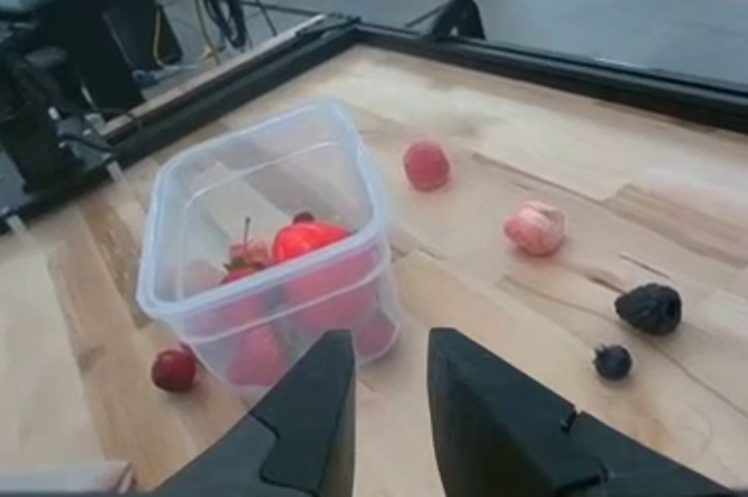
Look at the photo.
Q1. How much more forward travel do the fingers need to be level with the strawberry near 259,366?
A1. 0.183 m

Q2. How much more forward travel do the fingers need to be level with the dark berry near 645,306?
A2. 0.167 m

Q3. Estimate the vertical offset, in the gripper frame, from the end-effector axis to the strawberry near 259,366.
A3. 0.115 m down

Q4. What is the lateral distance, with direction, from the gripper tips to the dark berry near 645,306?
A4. 0.131 m to the right

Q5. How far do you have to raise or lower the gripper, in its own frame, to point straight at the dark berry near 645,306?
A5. 0.075 m down

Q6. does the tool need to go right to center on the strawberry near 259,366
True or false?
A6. False

